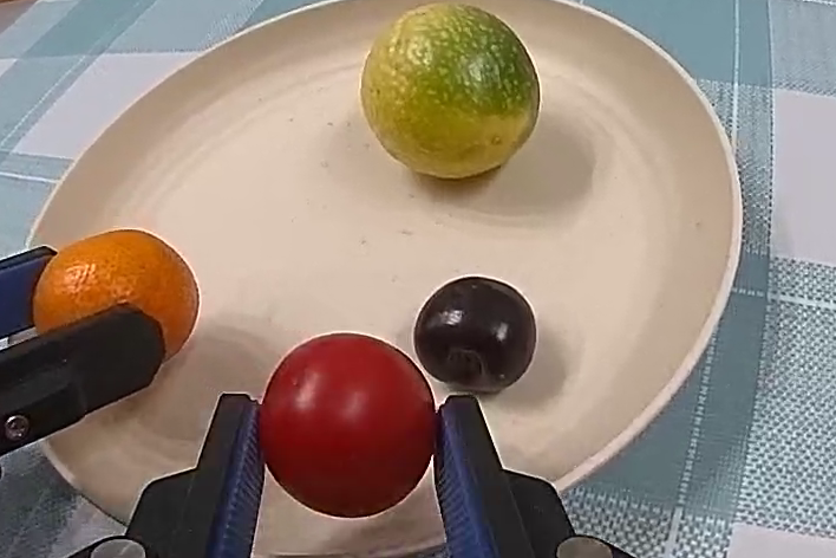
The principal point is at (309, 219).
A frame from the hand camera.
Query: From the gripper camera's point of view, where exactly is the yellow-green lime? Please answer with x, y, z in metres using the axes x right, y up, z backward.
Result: 0.026, 0.038, -0.174
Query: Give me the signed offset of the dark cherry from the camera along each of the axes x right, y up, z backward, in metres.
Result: 0.027, -0.018, -0.148
